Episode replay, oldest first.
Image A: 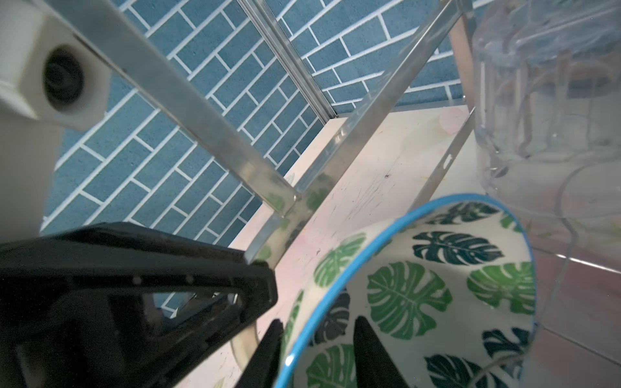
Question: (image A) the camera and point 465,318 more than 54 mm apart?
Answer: yep

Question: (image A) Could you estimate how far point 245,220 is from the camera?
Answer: The depth is 543 mm.

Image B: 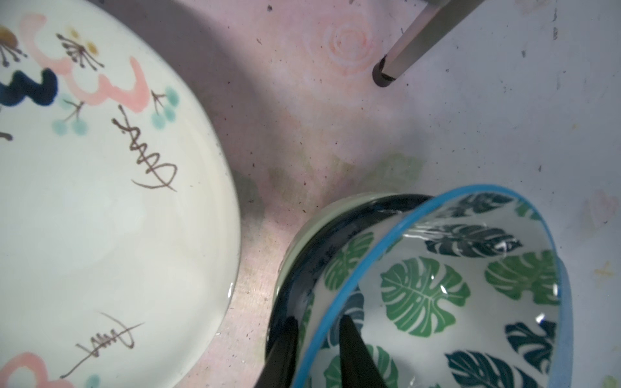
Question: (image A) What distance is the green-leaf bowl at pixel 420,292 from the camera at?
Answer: Looks like 113 mm.

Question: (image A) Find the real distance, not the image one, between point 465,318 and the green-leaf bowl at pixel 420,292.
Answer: Best guess: 26 mm.

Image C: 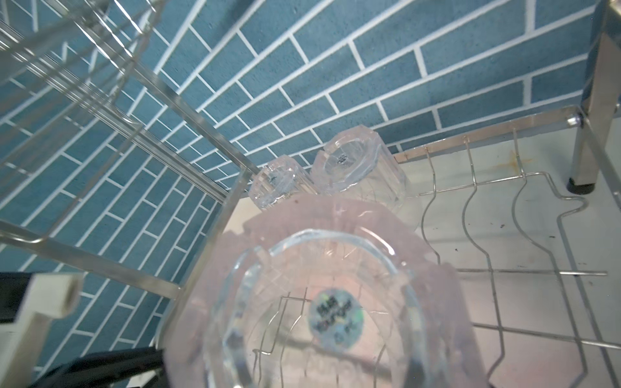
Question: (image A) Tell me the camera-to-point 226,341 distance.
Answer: Roughly 88 mm.

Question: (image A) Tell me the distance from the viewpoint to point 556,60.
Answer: Somewhere near 85 mm.

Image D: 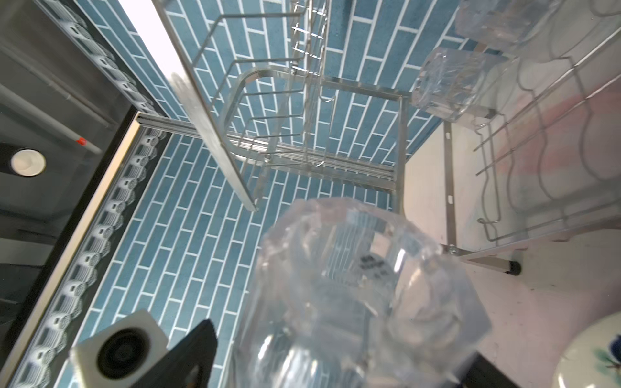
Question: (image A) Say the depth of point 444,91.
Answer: I'd say 336 mm.

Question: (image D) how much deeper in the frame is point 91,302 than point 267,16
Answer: 208 mm.

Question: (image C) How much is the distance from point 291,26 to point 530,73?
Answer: Around 270 mm.

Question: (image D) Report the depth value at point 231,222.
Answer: About 711 mm.

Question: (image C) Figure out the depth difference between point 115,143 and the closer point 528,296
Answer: About 346 mm.

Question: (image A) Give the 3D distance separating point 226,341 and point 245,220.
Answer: Looks like 477 mm.

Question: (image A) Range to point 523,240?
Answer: 88 mm from the camera.

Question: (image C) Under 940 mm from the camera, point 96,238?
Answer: yep

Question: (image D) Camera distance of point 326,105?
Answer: Around 588 mm.

